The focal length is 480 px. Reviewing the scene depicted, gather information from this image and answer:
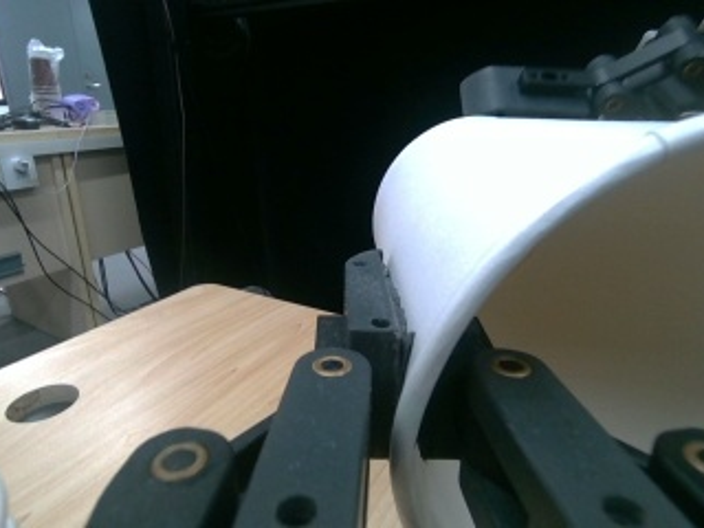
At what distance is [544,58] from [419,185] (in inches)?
36.58

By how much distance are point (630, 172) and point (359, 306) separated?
1.88 inches

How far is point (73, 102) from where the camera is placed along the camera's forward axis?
1.582m

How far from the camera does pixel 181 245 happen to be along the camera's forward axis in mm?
1390

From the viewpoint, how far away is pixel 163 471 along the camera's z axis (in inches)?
2.20

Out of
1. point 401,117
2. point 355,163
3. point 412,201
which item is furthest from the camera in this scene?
point 355,163

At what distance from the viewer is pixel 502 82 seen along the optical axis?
0.166m

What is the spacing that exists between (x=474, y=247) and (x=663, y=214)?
0.226ft

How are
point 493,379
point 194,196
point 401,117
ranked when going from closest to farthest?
point 493,379 → point 401,117 → point 194,196

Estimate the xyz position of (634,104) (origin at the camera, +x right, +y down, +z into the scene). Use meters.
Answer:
(0.096, -0.054, 0.163)

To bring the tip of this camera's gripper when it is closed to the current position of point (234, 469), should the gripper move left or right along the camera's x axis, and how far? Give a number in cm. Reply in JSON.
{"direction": "left", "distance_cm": 2.2}

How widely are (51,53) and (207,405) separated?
1780 mm

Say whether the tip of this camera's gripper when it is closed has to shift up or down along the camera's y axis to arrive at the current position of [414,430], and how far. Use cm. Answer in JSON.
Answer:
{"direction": "down", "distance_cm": 1.9}

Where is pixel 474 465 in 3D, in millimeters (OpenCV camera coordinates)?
(20, 32, 77)

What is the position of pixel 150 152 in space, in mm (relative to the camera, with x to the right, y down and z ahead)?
(-552, -305, 1293)

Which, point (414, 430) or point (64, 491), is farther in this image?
point (64, 491)

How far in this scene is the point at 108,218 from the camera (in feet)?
4.966

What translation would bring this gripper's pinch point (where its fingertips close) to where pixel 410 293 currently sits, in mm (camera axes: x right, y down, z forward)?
(4, -2, -23)

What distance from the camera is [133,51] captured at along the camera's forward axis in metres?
1.193

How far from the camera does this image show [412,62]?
1061 millimetres

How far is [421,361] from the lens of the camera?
7.4 cm

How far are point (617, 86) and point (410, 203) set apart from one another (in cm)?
9.0

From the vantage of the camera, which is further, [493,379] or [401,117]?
[401,117]

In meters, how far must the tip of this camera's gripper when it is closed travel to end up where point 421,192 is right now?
0.029

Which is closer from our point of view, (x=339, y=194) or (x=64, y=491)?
(x=64, y=491)

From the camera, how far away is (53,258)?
1397mm

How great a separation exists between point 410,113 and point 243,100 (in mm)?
561
